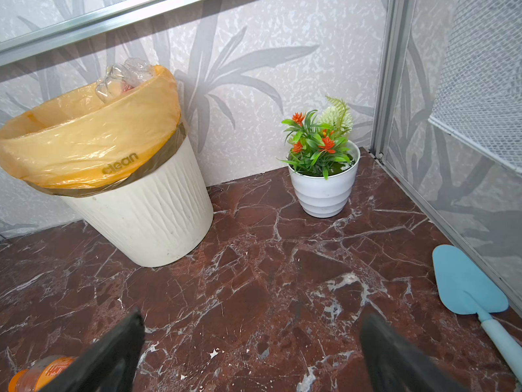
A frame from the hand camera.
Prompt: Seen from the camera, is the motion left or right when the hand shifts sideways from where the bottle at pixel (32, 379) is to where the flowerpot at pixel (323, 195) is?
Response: right

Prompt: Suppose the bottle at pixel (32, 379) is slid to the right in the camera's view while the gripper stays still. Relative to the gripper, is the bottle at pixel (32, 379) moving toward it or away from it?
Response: toward it

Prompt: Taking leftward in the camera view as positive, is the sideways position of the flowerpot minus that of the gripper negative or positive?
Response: negative

